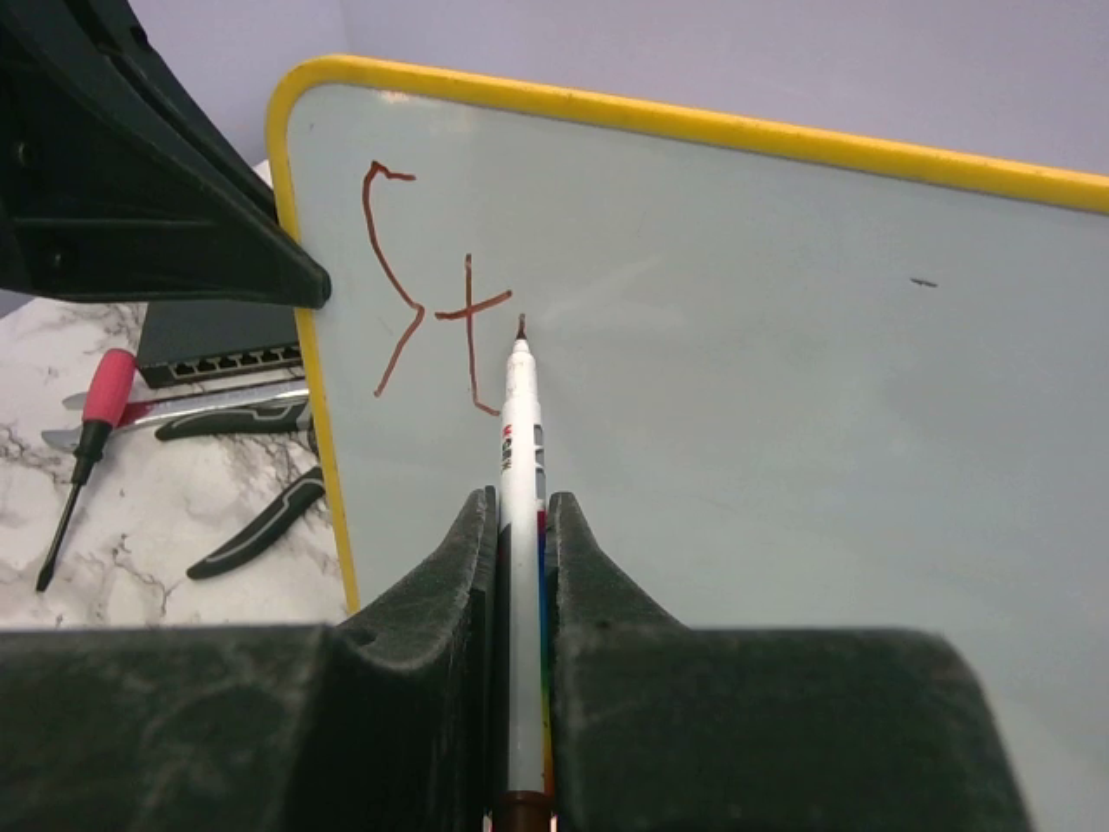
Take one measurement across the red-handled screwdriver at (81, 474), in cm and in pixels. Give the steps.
Physical size: about 15.9 cm
Edges: (43, 589), (123, 351)
Apparent size = sqrt((123 - 43)^2 + (589 - 351)^2) = 251 px
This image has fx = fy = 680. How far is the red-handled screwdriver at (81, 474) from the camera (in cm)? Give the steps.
Distance from the camera = focal length * physical size / apparent size = 680 * 15.9 / 251 = 43.1 cm
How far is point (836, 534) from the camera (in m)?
0.22
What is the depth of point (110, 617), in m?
0.37
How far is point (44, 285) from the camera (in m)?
0.19
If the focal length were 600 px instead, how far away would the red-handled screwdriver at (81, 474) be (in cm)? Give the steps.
Distance from the camera = focal length * physical size / apparent size = 600 * 15.9 / 251 = 38.0 cm
